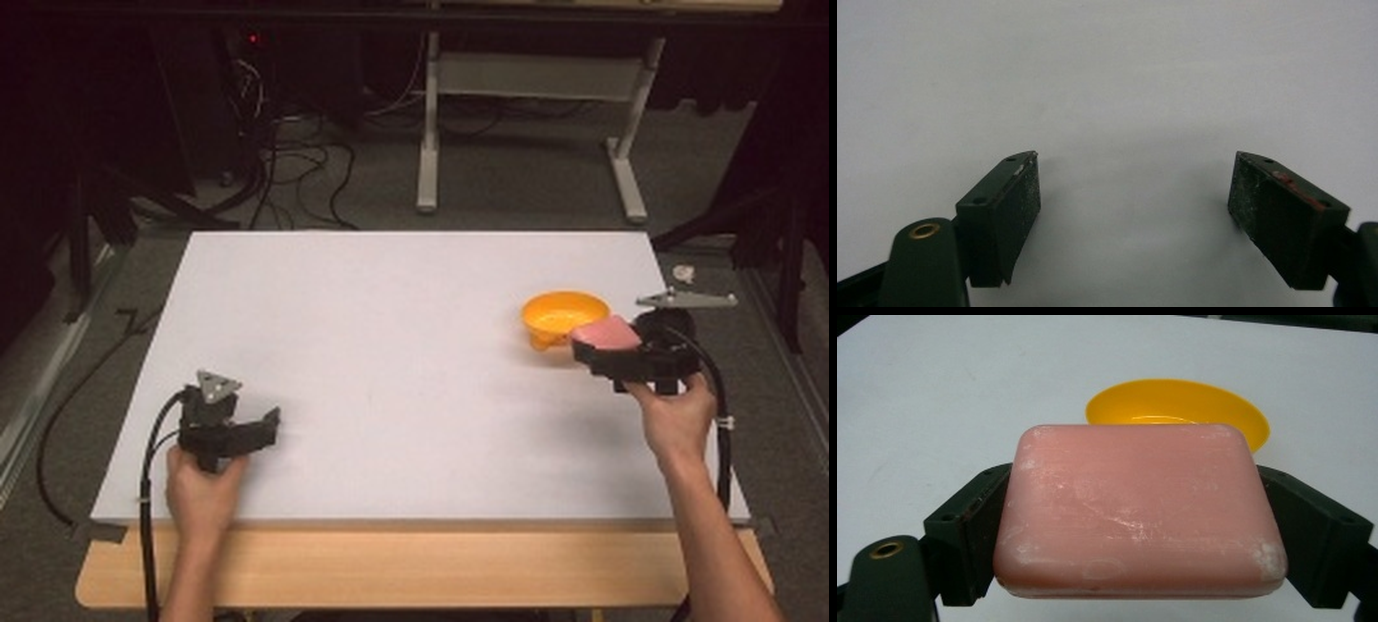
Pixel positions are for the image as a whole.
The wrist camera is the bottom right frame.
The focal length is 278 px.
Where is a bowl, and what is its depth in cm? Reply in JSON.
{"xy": [1175, 405], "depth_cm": 22.3}
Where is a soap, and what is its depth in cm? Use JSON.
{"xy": [1137, 507], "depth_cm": 7.2}
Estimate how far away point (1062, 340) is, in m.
0.371
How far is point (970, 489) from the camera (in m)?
0.078
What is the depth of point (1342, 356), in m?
0.284
